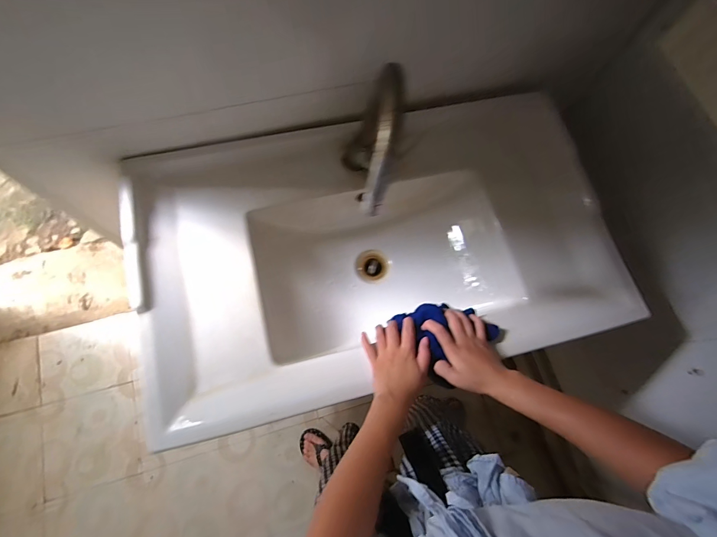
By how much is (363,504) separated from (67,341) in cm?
130.5

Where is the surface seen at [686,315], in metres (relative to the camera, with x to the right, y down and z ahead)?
(0.613, 0.089, 0.658)

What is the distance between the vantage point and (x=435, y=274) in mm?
719

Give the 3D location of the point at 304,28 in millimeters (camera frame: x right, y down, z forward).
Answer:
(-104, -463, 672)

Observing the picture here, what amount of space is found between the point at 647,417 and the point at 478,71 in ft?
2.835

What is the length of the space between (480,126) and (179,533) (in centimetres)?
145.1

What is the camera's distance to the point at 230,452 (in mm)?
1163

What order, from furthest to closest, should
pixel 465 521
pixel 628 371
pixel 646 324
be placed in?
pixel 628 371
pixel 646 324
pixel 465 521

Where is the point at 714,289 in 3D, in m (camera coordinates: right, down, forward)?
(0.608, 0.036, 0.601)

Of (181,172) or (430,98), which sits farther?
(430,98)

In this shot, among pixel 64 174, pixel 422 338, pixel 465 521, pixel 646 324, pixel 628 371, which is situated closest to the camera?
pixel 465 521

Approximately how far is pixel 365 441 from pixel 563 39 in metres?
0.717

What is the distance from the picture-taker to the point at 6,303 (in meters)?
1.243

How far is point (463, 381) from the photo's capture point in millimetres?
482

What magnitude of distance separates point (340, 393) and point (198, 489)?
0.915 meters

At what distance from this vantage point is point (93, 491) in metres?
1.104

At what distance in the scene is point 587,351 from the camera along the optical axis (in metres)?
0.903

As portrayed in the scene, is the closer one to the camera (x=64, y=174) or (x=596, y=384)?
(x=64, y=174)

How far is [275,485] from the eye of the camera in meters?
1.153

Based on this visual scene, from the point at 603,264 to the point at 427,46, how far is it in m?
0.653

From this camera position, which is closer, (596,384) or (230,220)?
(230,220)

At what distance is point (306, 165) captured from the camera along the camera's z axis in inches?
25.45

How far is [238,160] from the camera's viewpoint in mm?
643
